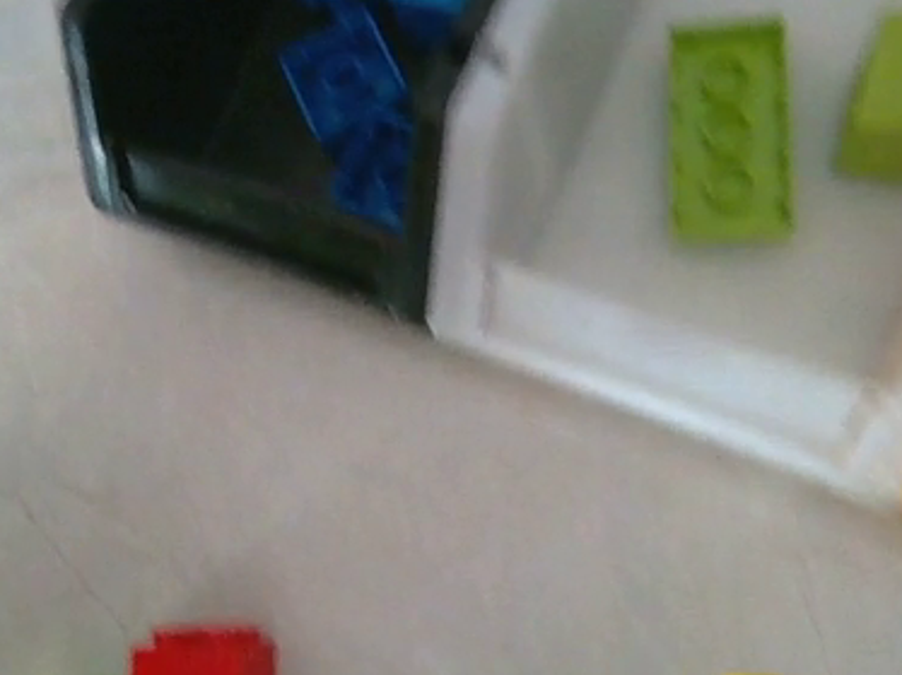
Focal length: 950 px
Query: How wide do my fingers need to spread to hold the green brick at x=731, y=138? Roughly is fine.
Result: The green brick at x=731, y=138: about 0.03 metres.
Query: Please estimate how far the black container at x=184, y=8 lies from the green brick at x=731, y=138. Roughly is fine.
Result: My estimate is 0.17 metres.
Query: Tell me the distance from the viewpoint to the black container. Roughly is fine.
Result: Approximately 0.30 metres.
